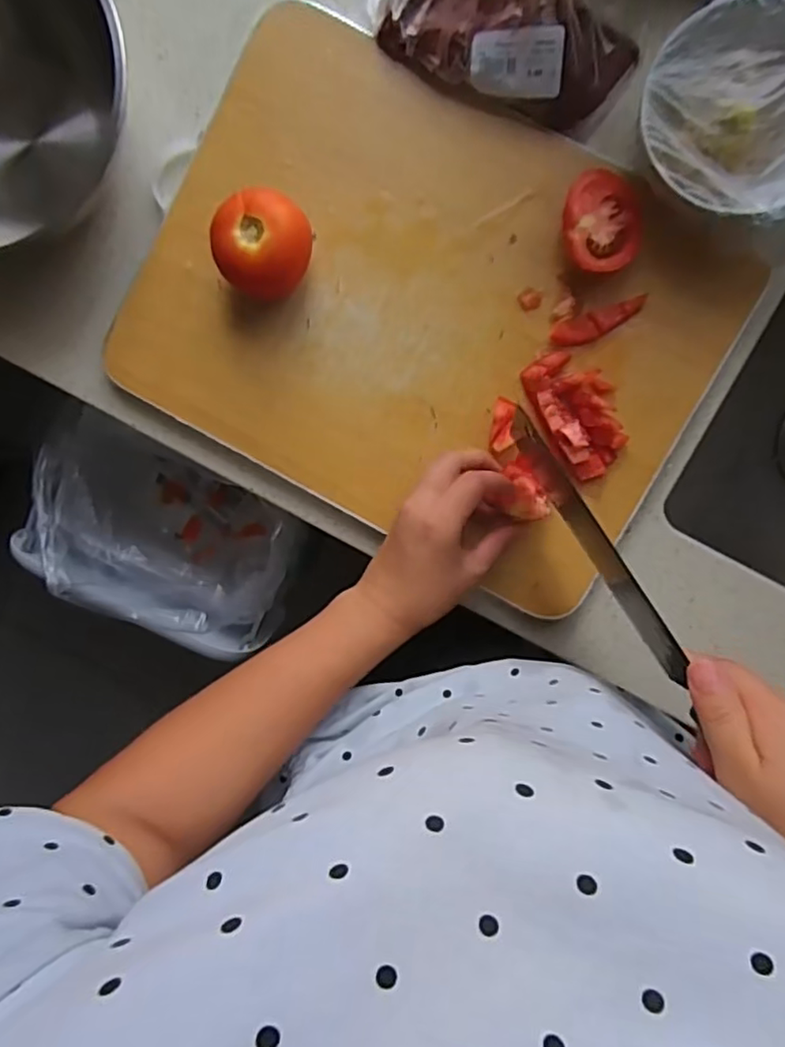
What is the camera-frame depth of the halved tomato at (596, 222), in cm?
42.1
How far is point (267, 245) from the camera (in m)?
0.400
